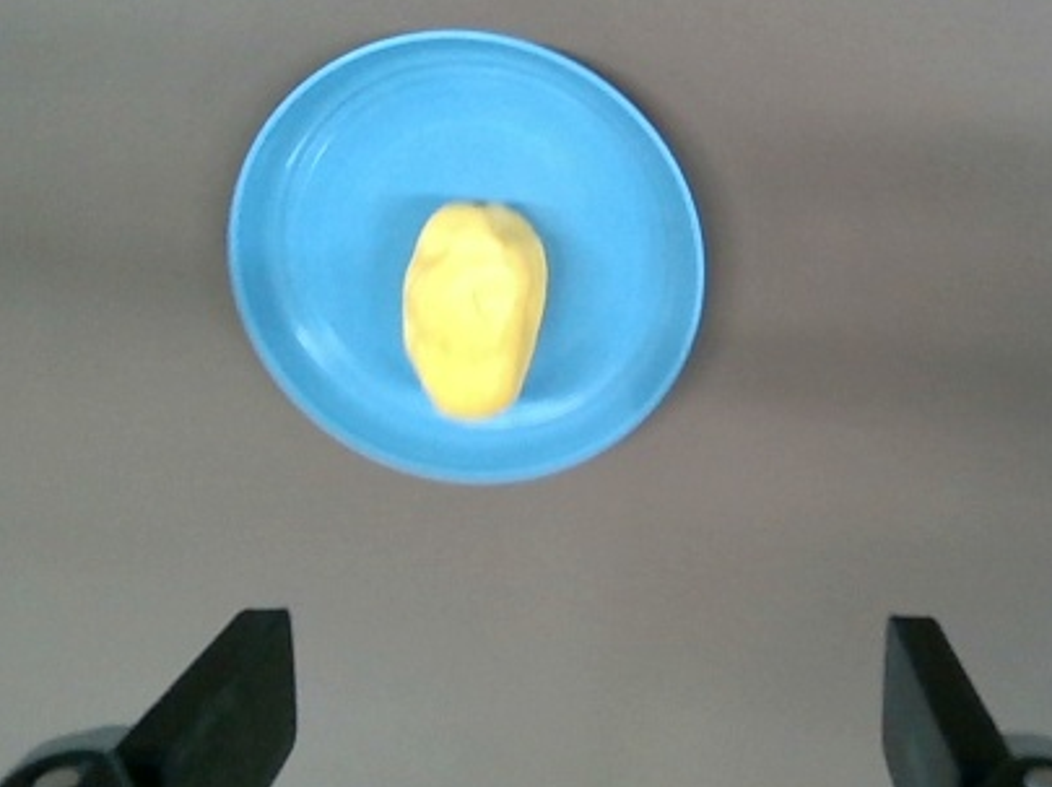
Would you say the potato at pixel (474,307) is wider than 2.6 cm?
yes
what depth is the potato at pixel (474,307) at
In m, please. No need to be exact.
~0.39 m
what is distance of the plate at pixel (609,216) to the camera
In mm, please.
~423 mm
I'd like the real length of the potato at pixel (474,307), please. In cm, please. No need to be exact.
~9 cm
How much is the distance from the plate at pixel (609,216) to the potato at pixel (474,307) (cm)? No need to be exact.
~7 cm
